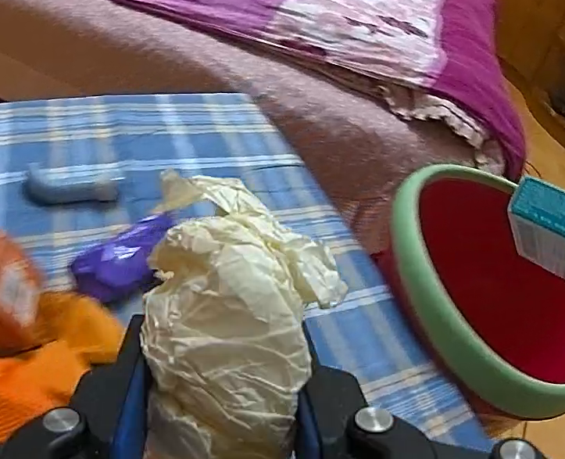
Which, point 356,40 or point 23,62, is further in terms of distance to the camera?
point 23,62

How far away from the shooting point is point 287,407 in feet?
0.286

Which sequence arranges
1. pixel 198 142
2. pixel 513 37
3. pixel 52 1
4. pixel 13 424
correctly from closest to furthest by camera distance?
pixel 13 424
pixel 198 142
pixel 52 1
pixel 513 37

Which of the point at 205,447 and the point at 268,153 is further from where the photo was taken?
the point at 268,153

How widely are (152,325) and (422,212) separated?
1.181ft

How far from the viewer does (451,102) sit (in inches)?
27.64

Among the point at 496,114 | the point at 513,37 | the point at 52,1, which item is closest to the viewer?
the point at 496,114

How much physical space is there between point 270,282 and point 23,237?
24.8 centimetres

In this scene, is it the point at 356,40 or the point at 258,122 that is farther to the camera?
the point at 356,40

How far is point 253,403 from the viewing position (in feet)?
0.280

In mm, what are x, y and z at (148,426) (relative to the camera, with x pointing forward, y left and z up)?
(90, 26, -41)

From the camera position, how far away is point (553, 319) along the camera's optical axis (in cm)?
43.7

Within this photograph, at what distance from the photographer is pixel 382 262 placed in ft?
1.196

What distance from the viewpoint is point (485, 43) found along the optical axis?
3.331ft

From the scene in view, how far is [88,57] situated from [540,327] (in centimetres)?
84.3

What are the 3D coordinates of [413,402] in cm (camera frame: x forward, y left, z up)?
(28.1, -8.4, -10.8)

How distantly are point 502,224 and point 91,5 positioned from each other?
802 millimetres

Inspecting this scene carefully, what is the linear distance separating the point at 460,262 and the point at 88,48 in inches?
28.72

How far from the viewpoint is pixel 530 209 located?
0.610 feet

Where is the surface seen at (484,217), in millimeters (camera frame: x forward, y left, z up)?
(462, -208, 10)

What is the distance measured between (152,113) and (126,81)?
0.453 m

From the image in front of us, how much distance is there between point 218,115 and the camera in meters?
0.444

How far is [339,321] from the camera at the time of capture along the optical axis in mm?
311
